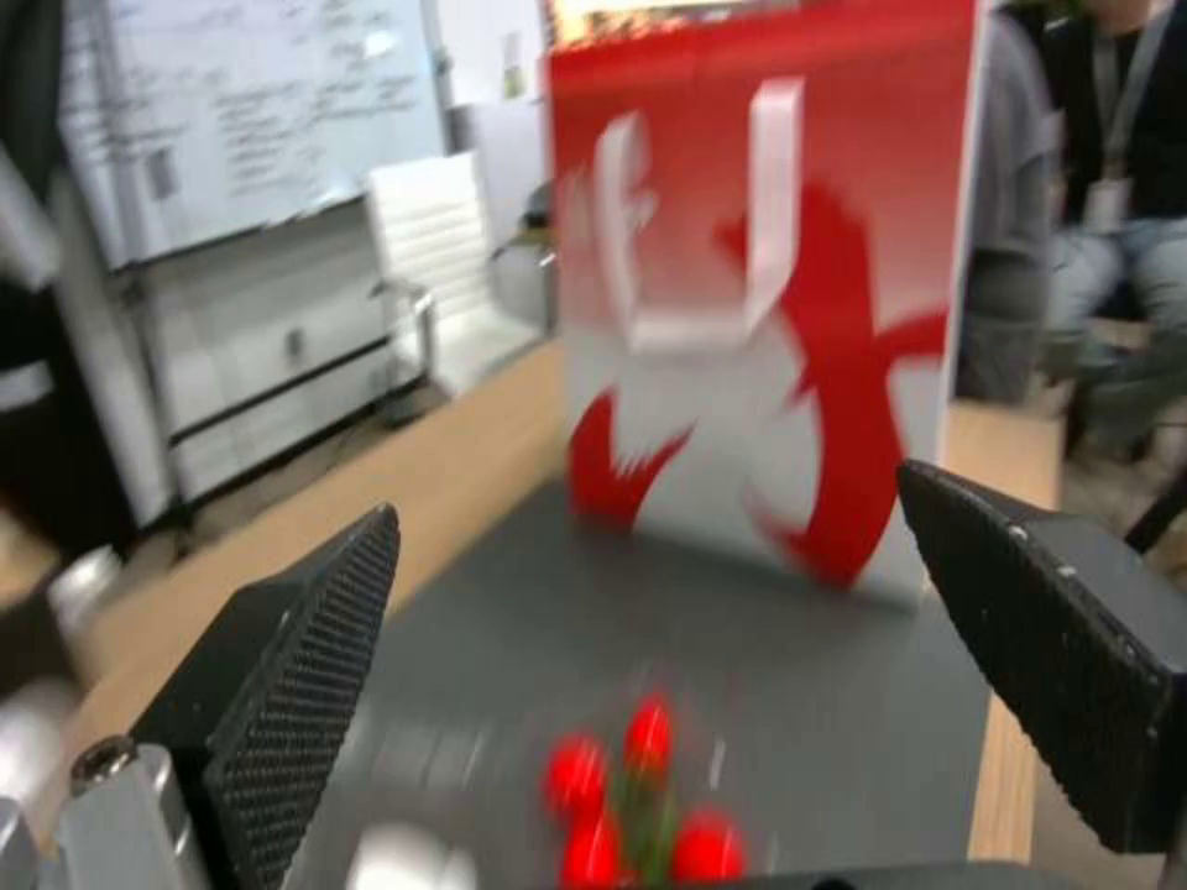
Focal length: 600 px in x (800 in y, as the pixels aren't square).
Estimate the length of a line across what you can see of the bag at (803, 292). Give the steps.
Real span ≈ 26.9 cm
Edges: (559, 278), (953, 301)
Span in pixels = √((953 - 559)² + (301 - 278)²) = 395 px
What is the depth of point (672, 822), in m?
0.293
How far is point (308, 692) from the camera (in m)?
0.085
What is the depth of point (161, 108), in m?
2.005
